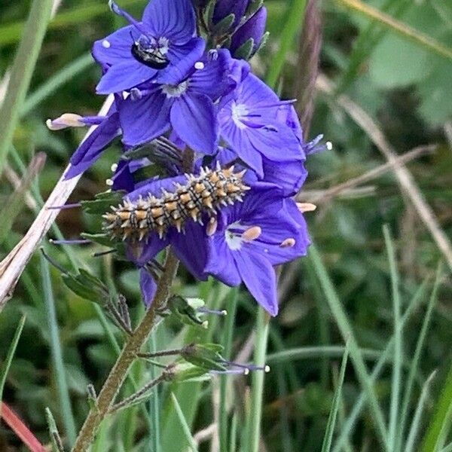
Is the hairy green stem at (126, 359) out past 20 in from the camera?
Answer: no
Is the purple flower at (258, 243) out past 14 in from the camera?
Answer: no
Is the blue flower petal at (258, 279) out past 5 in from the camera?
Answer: yes
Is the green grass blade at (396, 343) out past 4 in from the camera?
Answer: yes
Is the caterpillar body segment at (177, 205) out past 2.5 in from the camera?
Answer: yes
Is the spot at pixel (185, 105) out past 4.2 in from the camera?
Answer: yes
